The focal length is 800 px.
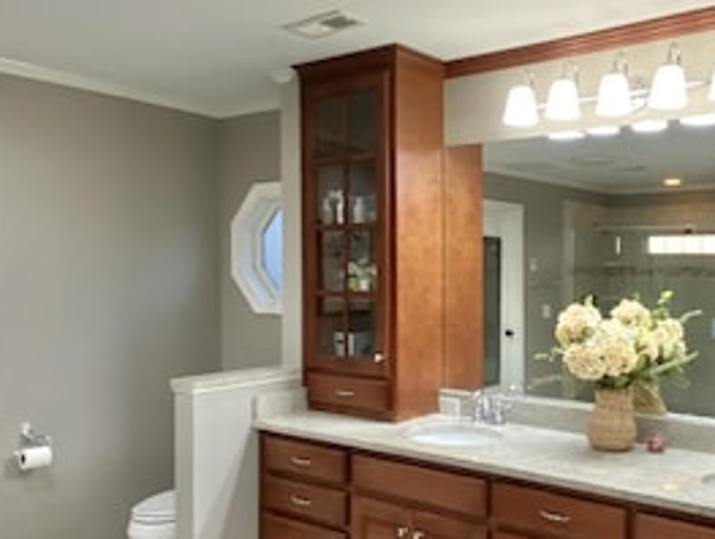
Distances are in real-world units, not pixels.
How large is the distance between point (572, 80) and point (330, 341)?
1.49 m

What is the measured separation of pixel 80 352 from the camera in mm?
4044

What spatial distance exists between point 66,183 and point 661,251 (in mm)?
2726

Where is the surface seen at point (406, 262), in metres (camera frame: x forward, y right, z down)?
(3.26, 0.22, -0.01)

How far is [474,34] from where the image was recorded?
2998 mm

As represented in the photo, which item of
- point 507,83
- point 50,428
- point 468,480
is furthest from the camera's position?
point 50,428

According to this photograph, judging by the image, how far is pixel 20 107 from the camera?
3.91 metres

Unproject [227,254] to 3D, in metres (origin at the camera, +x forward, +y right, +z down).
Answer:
(4.56, -0.66, -0.05)

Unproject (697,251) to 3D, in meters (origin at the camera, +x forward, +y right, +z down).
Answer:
(2.64, 1.19, -0.06)

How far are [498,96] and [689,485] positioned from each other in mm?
1740

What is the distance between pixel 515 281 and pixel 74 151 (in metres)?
2.15

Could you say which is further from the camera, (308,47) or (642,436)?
(308,47)

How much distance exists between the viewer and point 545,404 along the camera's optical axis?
121 inches

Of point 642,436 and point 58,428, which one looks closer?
point 642,436

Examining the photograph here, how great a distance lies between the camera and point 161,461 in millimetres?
4300

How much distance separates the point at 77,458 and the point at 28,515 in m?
0.32

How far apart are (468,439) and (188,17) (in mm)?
1784

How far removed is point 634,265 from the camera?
2793mm

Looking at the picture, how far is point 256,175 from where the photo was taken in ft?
14.5

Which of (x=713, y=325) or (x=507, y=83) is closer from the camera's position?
(x=713, y=325)

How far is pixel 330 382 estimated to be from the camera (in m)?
3.50

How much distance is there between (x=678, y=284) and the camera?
2.68m

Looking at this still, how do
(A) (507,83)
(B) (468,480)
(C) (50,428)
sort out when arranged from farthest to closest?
(C) (50,428)
(A) (507,83)
(B) (468,480)
